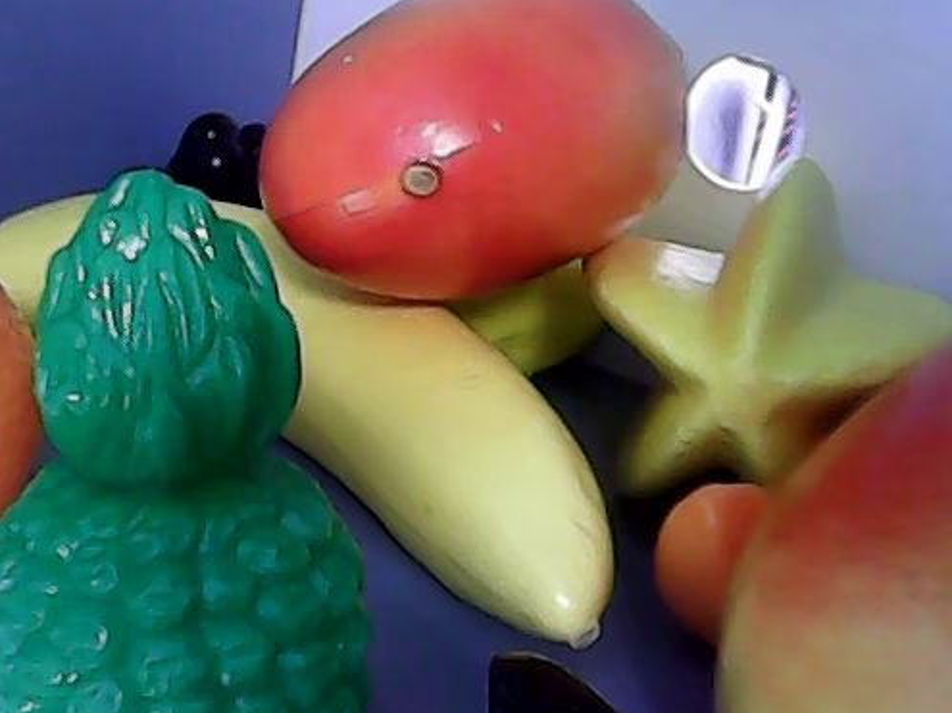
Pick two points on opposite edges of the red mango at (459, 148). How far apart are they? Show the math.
True size ~ 7.9 cm
Edges: (262, 148), (679, 148)
Size in pixels = 679 - 262 = 417 px
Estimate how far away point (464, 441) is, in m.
0.204
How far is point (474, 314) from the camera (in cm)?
29.1
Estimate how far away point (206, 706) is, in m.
0.119
